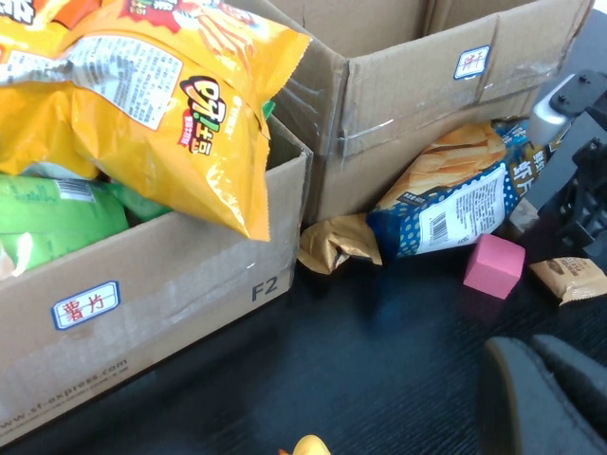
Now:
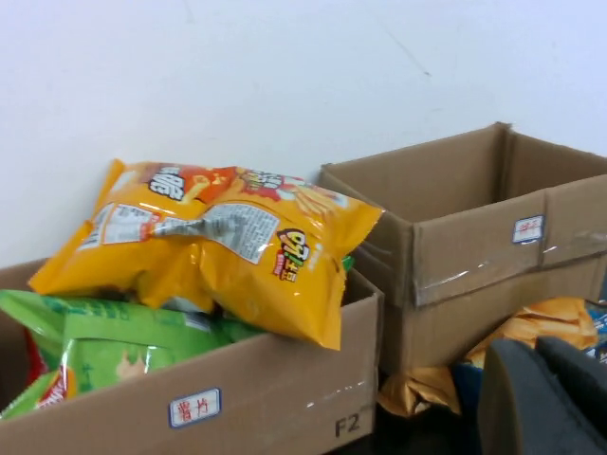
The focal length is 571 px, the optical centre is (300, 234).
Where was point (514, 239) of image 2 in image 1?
[456, 74]
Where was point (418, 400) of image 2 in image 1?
[339, 253]
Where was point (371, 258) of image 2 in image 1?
[292, 97]
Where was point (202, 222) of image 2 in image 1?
[69, 64]
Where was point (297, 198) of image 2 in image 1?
[203, 26]
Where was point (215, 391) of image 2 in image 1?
[111, 284]
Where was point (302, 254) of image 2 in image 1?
[216, 114]
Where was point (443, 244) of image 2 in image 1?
[380, 83]
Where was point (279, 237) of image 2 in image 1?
[184, 90]
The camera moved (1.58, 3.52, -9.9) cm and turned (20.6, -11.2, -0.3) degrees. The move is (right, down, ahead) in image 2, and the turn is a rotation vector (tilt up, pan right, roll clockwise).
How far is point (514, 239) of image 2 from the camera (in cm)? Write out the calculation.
Same point in image 1: (456, 74)
Lens distortion: small
Corrected for the turn = (456, 74) rotated by (-20.6, 11.2, 0.3) degrees = (578, 281)
Shift in x = 578 - 514 = 64 px
Pixels from centre = 578 - 300 = 278 px
Depth = (focal length × move right - pixels from centre × move ahead) / shift = (571 × 1.58 - 278 × (-9.9)) / 64 = (902.18 - (-2752.2)) / 64 = 3654.38 / 64 = 57.1 cm
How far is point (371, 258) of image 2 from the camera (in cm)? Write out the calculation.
Same point in image 1: (292, 97)
Lens distortion: small
Corrected for the turn = (292, 97) rotated by (-20.6, 11.2, 0.3) degrees = (405, 306)
Shift in y = 306 - 258 = 48 px
Pixels from centre = 306 - 234 = 72 px
Depth = (focal length × move down - pixels from centre × move ahead) / shift = (571 × 3.52 - 72 × (-9.9)) / 48 = (2009.92 - (-712.8)) / 48 = 2722.72 / 48 = 56.7 cm
